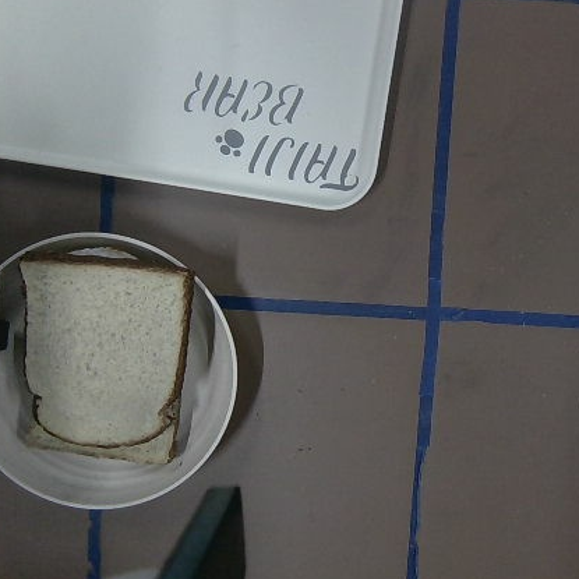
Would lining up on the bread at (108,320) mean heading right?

No

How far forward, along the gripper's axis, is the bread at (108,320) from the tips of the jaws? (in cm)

About 27.6 cm along the axis.

